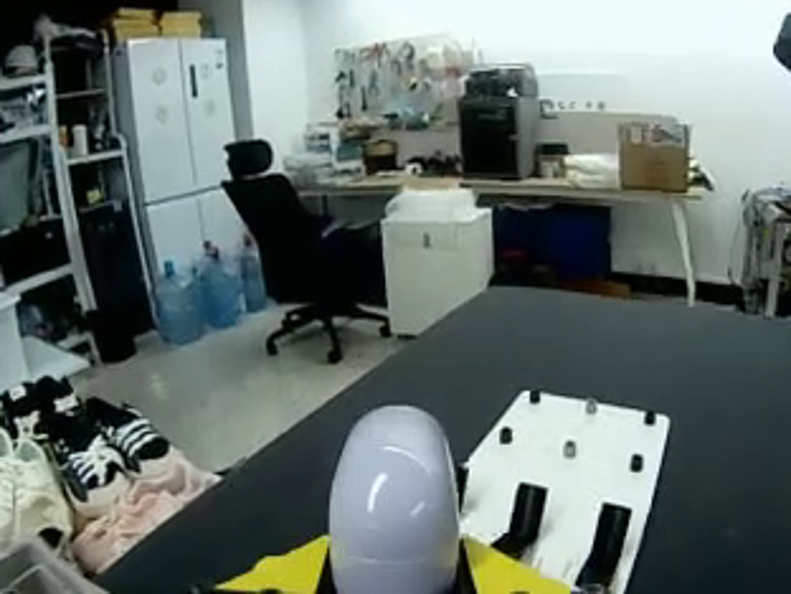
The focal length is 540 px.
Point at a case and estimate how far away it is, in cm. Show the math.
Location: (394, 501)
Opposite edges: (331, 537), (460, 529)
Size in pixels = sqrt((460 - 331)**2 + (537 - 529)**2) = 129 px
True size ~ 2.4 cm
Depth = focal length * true size / size in pixels = 540 * 2.4 / 129 = 10.0 cm
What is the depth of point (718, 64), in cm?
232.8
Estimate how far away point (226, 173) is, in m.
3.44
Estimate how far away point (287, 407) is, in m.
2.18
